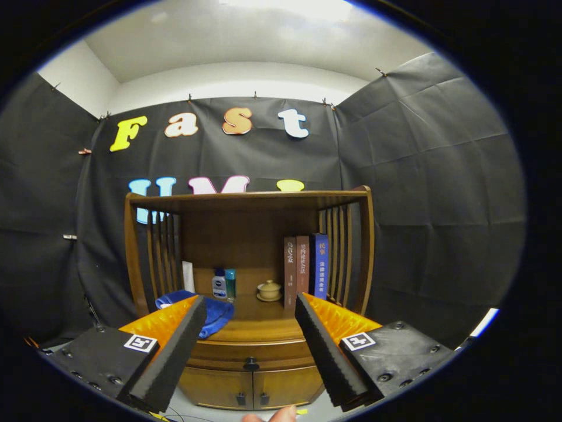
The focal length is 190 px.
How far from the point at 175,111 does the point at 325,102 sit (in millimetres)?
1174

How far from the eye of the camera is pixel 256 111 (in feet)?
3.838

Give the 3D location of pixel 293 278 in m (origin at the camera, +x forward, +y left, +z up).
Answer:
(0.529, -0.042, -0.225)

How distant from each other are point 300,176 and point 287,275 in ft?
2.459

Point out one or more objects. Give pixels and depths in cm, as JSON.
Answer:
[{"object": "shut drawer", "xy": [252, 354], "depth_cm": 31.1}]

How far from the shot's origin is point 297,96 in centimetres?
132.2

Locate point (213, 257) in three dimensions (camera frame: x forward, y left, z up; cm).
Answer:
(64.6, 24.2, -19.4)

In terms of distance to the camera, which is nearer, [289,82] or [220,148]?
[220,148]

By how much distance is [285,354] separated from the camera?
322 millimetres

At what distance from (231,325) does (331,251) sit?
391 mm

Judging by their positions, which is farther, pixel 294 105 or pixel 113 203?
pixel 294 105

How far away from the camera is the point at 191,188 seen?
3.137 ft

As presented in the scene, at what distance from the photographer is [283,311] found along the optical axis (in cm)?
50.6

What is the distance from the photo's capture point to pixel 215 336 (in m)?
0.338

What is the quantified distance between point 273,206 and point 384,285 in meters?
0.813

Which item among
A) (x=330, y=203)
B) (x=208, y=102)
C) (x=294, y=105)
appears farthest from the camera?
(x=294, y=105)

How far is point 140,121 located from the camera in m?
0.950

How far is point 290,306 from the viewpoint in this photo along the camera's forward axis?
0.519 meters
